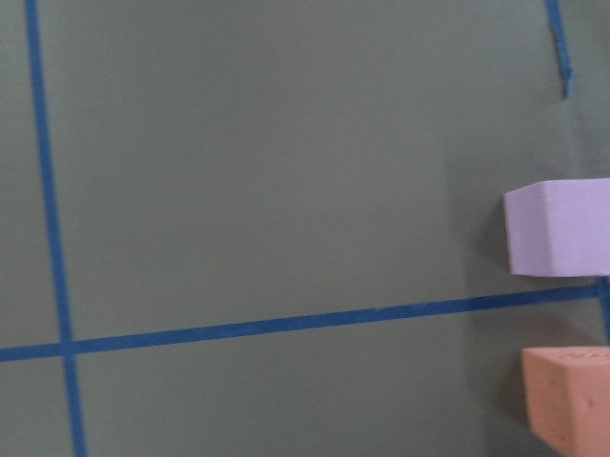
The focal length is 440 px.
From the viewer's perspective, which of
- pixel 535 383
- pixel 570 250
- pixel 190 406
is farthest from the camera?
pixel 190 406

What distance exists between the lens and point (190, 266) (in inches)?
12.79

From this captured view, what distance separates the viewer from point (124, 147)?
1.080ft

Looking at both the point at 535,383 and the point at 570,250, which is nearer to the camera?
the point at 570,250

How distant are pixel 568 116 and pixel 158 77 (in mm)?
307

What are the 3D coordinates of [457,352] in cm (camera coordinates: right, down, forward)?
(11.0, 8.8, 31.9)

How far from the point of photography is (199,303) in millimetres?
323

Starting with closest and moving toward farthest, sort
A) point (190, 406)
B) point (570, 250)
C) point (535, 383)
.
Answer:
point (570, 250) < point (535, 383) < point (190, 406)

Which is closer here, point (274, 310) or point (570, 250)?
point (570, 250)

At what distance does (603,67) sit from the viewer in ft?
1.083

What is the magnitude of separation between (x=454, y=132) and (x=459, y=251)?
0.088 m

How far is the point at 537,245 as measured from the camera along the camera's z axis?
11.06 inches

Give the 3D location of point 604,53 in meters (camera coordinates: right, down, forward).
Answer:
(0.225, -0.133, 0.331)

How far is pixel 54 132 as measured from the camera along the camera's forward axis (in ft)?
1.083

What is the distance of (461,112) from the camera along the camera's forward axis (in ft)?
1.079

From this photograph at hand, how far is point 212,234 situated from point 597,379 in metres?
0.259

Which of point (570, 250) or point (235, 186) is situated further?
point (235, 186)

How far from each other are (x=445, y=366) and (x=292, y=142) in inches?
7.76

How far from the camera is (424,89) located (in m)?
0.330

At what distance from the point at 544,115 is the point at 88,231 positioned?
348 millimetres

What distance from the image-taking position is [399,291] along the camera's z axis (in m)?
0.322

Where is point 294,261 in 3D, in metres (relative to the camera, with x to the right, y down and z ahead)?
(-0.008, 0.022, 0.324)

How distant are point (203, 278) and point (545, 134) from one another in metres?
0.274
